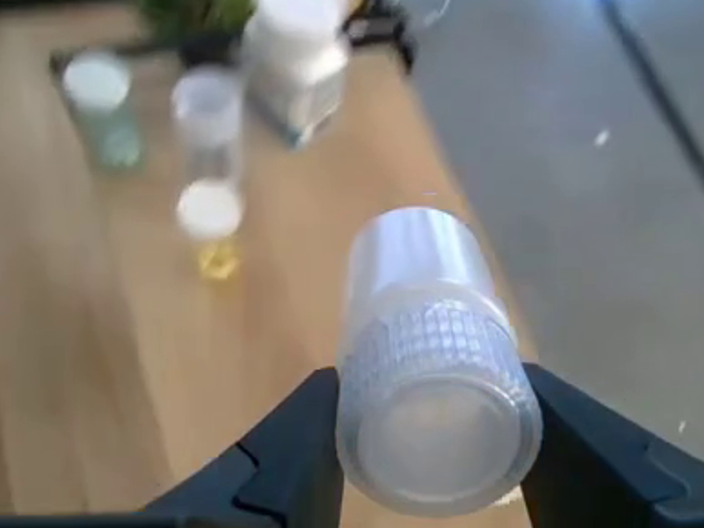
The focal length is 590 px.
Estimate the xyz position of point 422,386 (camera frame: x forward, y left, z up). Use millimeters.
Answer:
(82, -10, -17)

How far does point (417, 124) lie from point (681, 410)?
4.505 ft

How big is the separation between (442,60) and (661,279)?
871 millimetres

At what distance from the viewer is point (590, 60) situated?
1.841 metres

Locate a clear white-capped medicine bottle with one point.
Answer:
(422, 355)

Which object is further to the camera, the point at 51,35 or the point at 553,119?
the point at 553,119

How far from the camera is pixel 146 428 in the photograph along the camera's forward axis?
41.5 cm

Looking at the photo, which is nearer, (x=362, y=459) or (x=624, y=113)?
(x=362, y=459)

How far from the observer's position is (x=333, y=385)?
0.315ft

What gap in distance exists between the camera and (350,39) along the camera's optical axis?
1.289 ft

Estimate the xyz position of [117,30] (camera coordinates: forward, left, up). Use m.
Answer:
(0.543, 0.209, 0.209)

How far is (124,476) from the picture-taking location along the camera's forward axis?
1.312 feet

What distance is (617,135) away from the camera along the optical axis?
5.690 ft

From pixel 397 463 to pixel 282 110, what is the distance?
0.269 m

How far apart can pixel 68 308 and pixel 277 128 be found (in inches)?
8.66

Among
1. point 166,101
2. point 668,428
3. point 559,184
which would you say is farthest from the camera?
point 559,184

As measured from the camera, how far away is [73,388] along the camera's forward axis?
16.43 inches

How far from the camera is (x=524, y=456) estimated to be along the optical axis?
85mm
